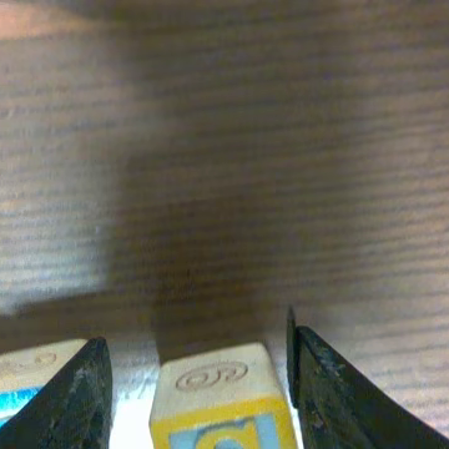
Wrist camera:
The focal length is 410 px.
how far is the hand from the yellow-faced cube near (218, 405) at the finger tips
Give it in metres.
The yellow-faced cube near (218, 405) is 0.016 m away.
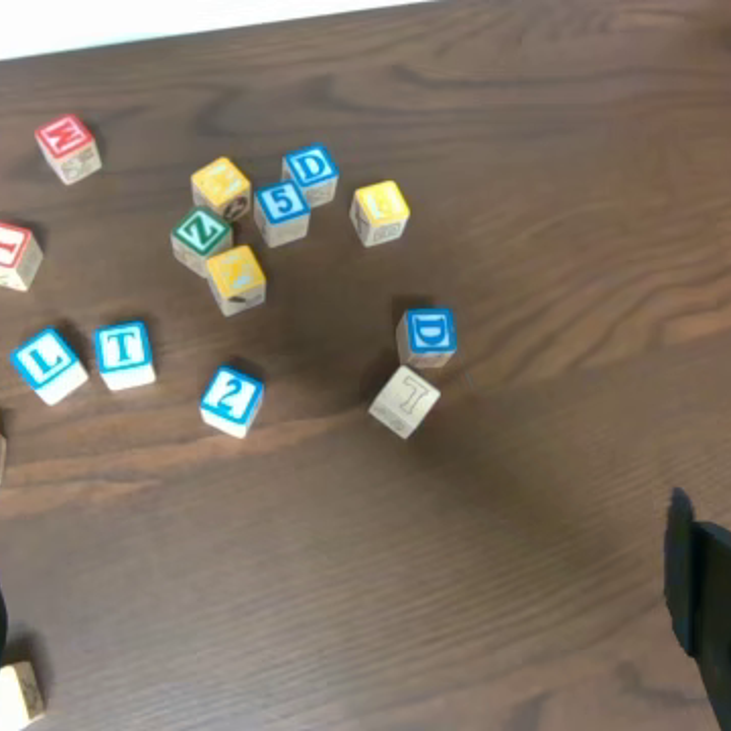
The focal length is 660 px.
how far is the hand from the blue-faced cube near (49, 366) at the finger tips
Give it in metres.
The blue-faced cube near (49, 366) is 0.338 m away.
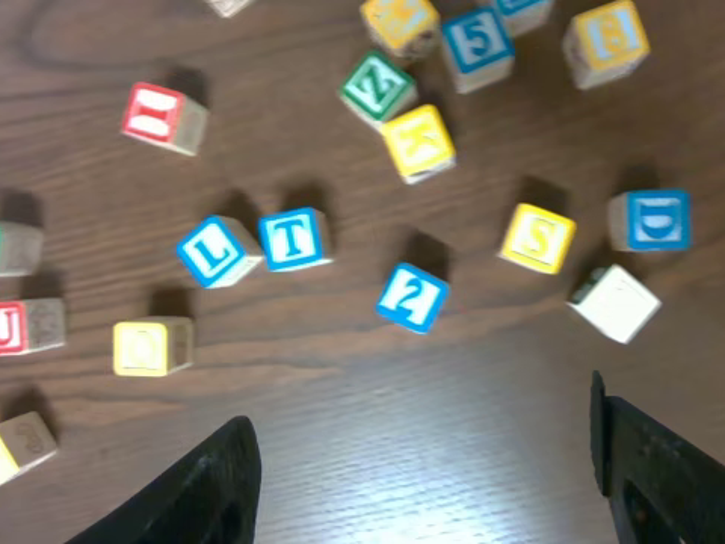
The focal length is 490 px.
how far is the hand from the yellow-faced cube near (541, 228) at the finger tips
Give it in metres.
The yellow-faced cube near (541, 228) is 0.184 m away.
